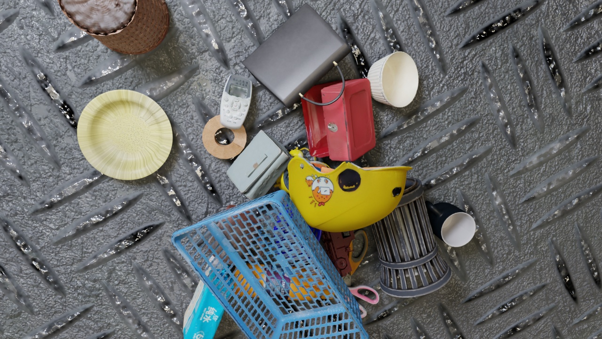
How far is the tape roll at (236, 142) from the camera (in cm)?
93.2
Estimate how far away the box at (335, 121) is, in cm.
90.4
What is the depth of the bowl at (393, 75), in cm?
92.7
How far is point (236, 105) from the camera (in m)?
0.888
